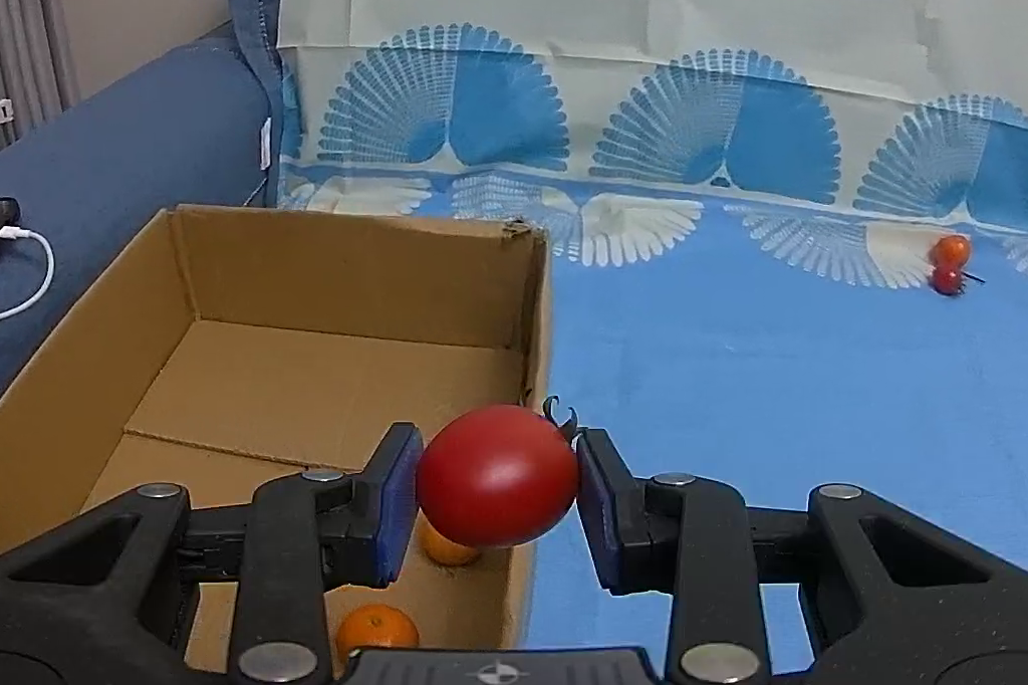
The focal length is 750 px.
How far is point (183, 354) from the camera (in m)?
0.53
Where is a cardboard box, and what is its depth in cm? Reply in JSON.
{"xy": [243, 346], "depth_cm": 54.8}
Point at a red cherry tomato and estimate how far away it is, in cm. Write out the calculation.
Location: (499, 476)
Opposite edges: (433, 525), (558, 431)
Size in the image = sqrt((558 - 433)^2 + (525 - 431)^2) = 156 px
Real size: about 2.8 cm
Depth = focal length * real size / size in the image = 750 * 2.8 / 156 = 13.5 cm
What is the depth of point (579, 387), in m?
0.56
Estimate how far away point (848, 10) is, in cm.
70.7
